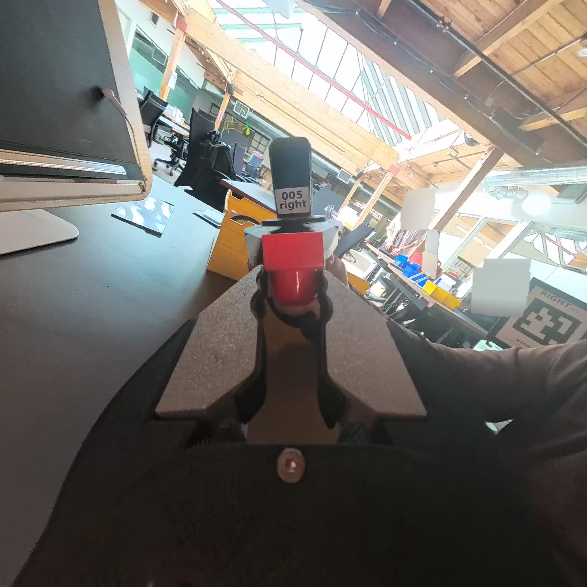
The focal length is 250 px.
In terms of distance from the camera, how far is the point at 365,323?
9.3cm

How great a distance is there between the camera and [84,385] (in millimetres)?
166

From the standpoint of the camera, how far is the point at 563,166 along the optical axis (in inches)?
121.48

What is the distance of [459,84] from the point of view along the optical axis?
10.969 feet

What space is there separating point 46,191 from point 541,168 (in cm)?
499.3

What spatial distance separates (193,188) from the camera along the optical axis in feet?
6.391

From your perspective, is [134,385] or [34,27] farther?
[34,27]

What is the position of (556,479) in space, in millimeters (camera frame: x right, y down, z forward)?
(311, 219, 291)

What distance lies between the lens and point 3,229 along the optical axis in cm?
24.0

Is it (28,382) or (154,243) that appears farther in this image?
(154,243)

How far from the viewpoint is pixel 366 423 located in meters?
0.063

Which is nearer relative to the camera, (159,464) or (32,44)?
(159,464)

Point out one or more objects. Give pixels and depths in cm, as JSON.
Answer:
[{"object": "dark table", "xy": [95, 301], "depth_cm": 22.8}, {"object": "monitor", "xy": [63, 111], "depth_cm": 20.0}, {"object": "yellow box", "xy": [228, 247], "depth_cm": 38.1}, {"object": "red toy brick", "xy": [292, 251], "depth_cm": 12.1}]

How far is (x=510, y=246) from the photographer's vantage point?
4311 millimetres

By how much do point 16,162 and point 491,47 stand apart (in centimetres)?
434.3

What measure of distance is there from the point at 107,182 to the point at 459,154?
249.87 inches

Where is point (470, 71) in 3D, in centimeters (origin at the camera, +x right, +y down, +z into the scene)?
(238.2, -298.3, 331.7)

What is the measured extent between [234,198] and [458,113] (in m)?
4.562
